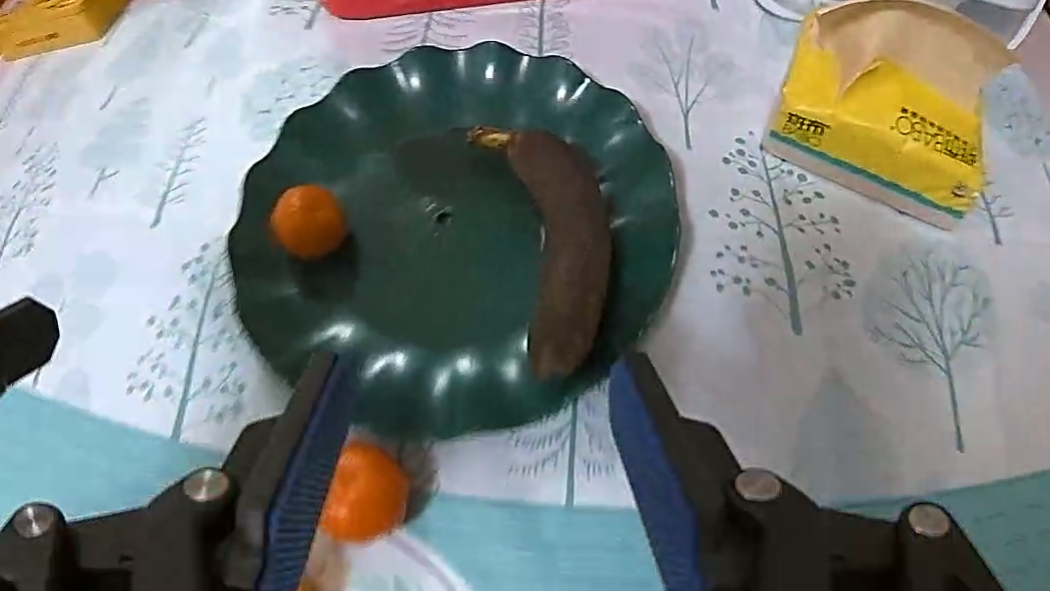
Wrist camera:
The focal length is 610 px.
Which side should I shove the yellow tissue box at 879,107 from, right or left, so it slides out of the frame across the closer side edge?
left

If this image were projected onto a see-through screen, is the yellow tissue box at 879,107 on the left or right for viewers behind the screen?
left

